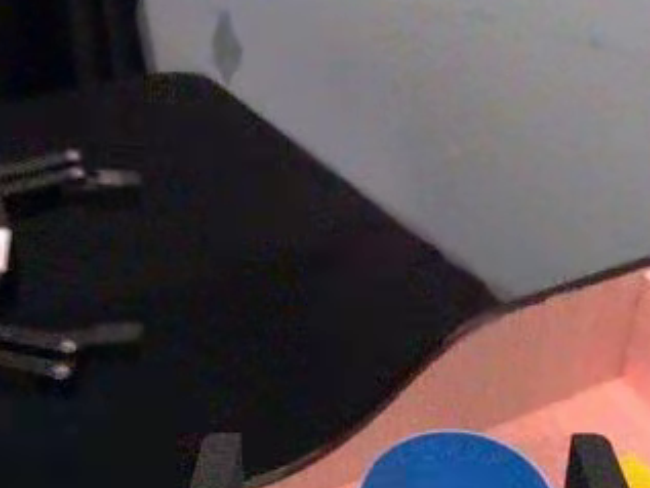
Prompt: How far is the point at (630, 214) from where the picture was taken? Reply in plain English.
Response: The depth of the point at (630, 214) is 0.400 m.

Prompt: Now determine: the point at (448, 187) or the point at (626, 99), which is farther from the camera? Reply in plain English.
Response: Out of the point at (448, 187) and the point at (626, 99), the one further from the camera is the point at (448, 187).

Prompt: Judging from the image, how far is the point at (630, 214) from the point at (470, 372)? Reply in plain English.
Response: The straight-line distance between the point at (630, 214) and the point at (470, 372) is 0.163 m.

